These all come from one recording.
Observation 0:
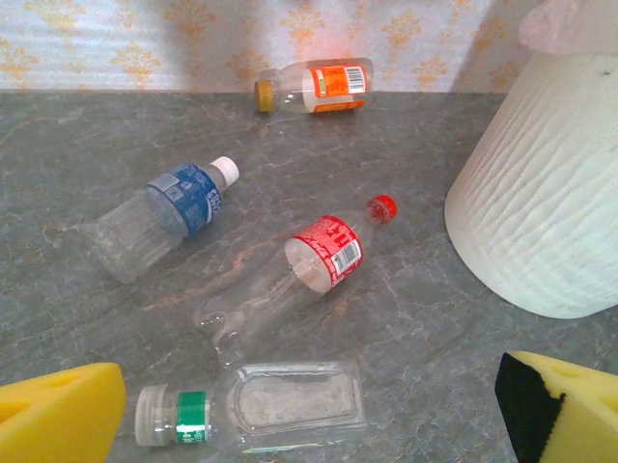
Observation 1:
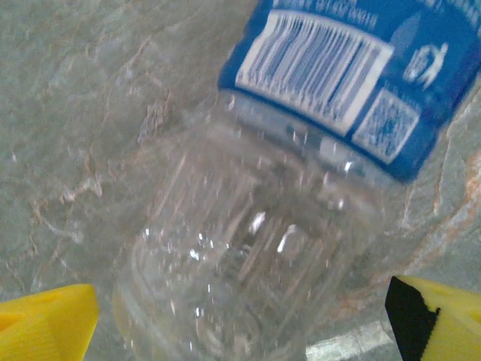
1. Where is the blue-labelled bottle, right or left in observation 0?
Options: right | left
left
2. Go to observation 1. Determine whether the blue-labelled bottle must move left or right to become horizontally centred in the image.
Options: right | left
left
